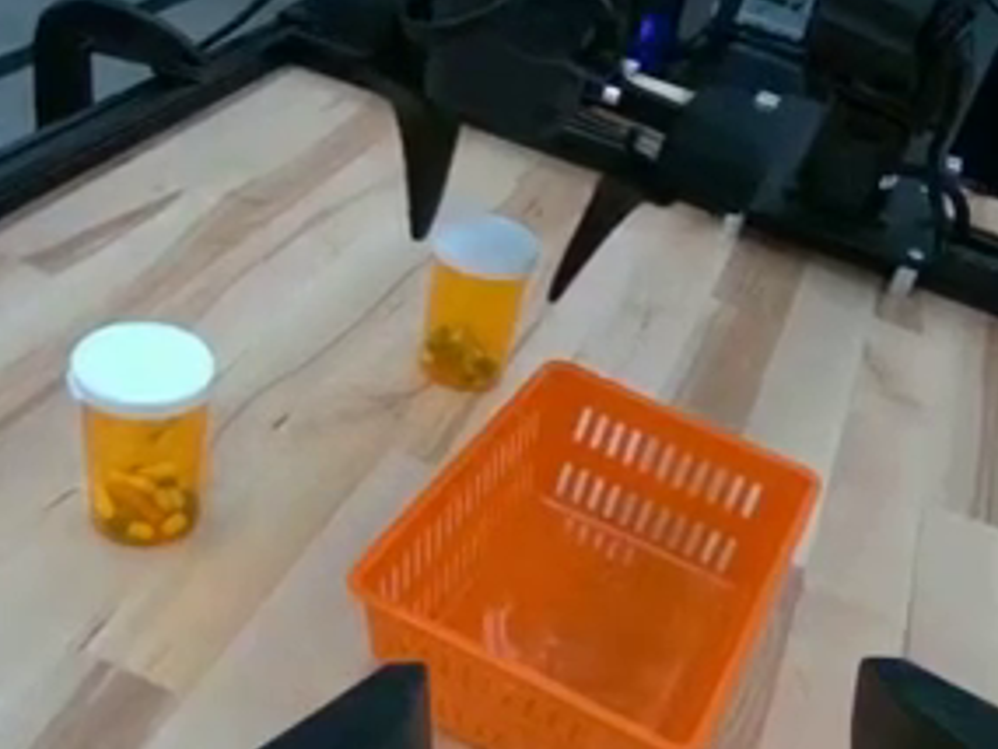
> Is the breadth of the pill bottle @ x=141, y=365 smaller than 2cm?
nope
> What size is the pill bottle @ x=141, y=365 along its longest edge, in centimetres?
8cm
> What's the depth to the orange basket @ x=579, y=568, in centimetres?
44cm
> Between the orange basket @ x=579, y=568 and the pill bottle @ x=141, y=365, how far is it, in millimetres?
174mm
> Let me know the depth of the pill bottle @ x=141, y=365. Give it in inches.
14in
